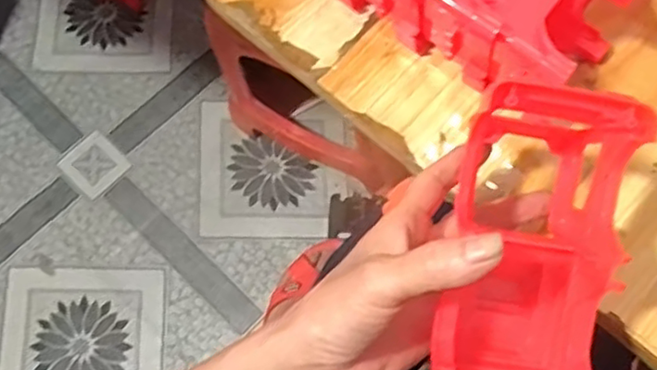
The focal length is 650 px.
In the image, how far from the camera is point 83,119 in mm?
1071

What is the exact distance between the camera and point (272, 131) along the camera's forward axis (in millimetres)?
957

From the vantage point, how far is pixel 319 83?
444mm

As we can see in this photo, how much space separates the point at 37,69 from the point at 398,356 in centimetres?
97.7

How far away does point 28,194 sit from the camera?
1049 mm

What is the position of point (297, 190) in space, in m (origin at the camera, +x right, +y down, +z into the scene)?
(-0.043, 0.008, 0.991)

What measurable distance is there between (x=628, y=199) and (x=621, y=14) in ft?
0.43

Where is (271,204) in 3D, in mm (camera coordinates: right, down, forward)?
(-82, 29, 993)

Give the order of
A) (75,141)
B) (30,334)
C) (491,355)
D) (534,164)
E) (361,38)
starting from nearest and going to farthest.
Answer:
(491,355), (534,164), (361,38), (30,334), (75,141)

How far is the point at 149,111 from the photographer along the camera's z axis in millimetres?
1076

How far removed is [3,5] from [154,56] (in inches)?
10.95

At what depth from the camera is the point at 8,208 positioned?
1045mm

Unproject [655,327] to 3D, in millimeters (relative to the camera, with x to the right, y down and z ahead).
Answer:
(192, 84, 361)

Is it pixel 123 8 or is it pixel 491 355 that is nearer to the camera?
pixel 491 355

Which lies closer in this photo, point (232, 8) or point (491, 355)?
point (491, 355)

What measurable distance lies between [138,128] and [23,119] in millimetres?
182

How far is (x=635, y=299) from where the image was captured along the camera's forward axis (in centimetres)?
36.9

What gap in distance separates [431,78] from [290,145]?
54.0 cm

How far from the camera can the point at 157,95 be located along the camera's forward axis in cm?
108.3

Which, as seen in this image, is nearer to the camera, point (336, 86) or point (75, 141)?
point (336, 86)

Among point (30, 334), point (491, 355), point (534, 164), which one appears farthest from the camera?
point (30, 334)

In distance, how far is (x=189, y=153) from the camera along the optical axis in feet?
3.42

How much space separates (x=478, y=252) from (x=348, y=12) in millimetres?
244
